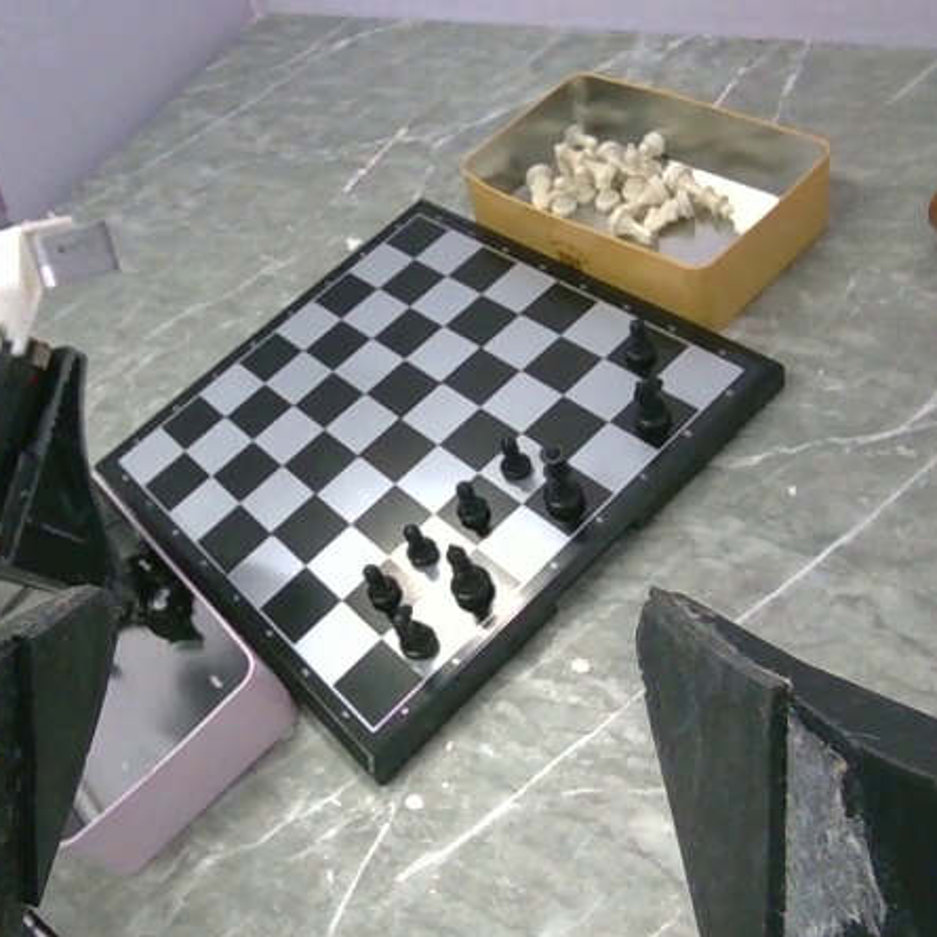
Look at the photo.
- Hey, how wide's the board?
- 27.7 cm
